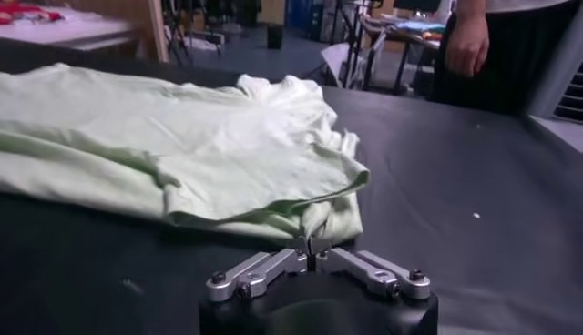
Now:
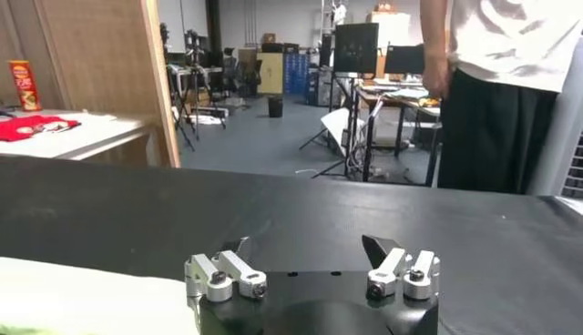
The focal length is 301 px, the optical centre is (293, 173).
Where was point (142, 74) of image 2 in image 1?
out of view
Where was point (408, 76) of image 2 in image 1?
[417, 13]
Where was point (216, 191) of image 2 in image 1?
[204, 83]
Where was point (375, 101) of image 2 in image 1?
[378, 33]
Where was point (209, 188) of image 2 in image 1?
[197, 81]
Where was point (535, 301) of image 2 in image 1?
[485, 181]
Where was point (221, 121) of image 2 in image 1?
[217, 47]
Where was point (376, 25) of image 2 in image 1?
out of view
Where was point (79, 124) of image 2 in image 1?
[61, 17]
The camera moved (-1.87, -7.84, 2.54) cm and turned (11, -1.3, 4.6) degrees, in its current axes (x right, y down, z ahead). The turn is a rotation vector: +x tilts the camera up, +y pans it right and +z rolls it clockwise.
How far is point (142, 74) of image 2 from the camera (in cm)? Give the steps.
Same point in image 1: out of view, so can't triangulate
Depth by eye ≈ 145.2 cm
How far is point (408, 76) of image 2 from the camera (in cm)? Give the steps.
Same point in image 1: (417, 13)
Lens distortion: small
Without the rotation = (417, 13) rotated by (-11, 1.3, -4.6) degrees = (405, 71)
Disparity in y = 71 − 76 = -5 px, too small to triangulate
Depth by eye ≈ 369.8 cm
